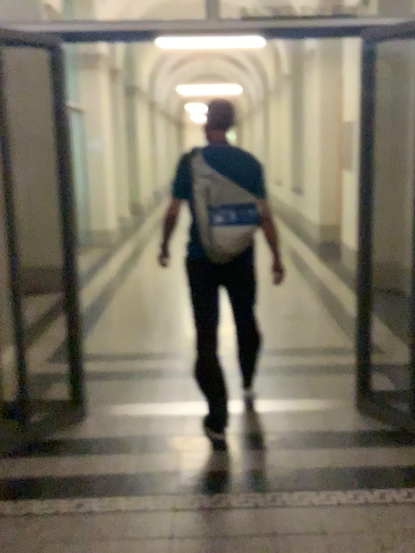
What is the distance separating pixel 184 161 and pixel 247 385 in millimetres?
1266

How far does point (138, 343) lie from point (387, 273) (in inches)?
82.3

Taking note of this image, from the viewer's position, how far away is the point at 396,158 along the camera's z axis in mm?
3641

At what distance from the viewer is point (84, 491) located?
9.88 ft

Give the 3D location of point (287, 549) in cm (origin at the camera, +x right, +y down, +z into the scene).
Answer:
(30, 103, 254)

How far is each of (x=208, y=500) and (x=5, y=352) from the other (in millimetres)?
1657

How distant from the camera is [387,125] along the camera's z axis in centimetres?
357

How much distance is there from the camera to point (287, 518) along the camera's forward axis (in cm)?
273

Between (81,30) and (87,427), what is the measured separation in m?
2.17

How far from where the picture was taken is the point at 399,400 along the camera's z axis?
368 cm

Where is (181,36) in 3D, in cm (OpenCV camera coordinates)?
(-14, -131, 356)

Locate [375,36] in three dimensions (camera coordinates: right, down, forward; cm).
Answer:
(88, -126, 338)

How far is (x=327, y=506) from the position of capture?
9.24 ft

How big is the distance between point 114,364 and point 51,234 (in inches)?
40.1

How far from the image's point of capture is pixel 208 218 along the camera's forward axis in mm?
3434

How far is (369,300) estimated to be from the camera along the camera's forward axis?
3.79m

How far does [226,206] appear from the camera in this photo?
3423 mm
